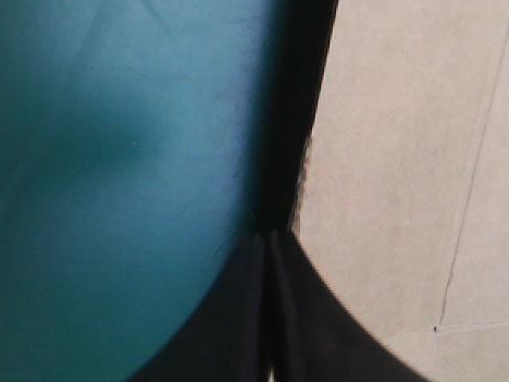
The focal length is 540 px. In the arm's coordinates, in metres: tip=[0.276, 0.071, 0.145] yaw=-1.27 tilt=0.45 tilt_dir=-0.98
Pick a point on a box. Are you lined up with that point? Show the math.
Box: pixel (439, 115)
Going straight down, the gripper lands at: (178, 183)
Error right in the image ≈ 0.111 m
Error up in the image ≈ 0.011 m
Image right, in the arm's axes = (cos(yaw), sin(yaw)) = (cos(-1.27), sin(-1.27)) = (0.296, -0.955)
Image up, in the arm's axes = (-sin(yaw), cos(yaw)) = (0.955, 0.296)
Move = error right × image right + error up × image up = 0.111 × (0.296, -0.955) + 0.011 × (0.955, 0.296) = (0.043, -0.103) m
Goal = tip + move = (0.276, 0.071) + (0.043, -0.103) = (0.319, -0.032) m
Distance to move = √(0.043² + (-0.103)²) = 0.112 m
Lined up (within 0.02 m)? 0.112 ≥ 0.02, so no
